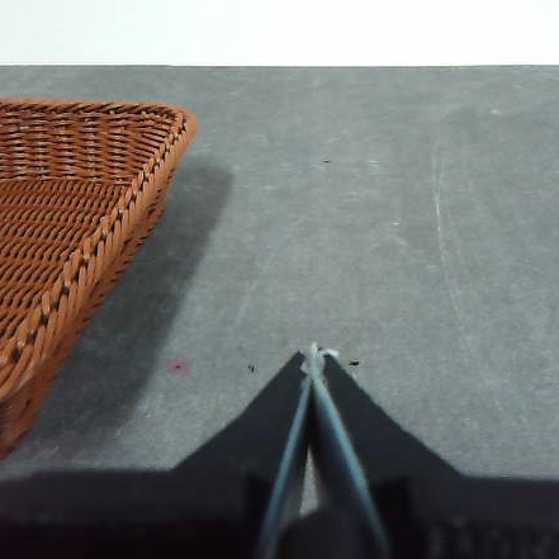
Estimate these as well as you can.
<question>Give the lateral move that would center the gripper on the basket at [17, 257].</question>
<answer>Left by 18.0 centimeters.</answer>
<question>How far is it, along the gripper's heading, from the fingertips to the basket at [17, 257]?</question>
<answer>21.4 centimeters.</answer>
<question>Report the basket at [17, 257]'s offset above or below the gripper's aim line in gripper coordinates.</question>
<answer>Down by 5.4 centimeters.</answer>
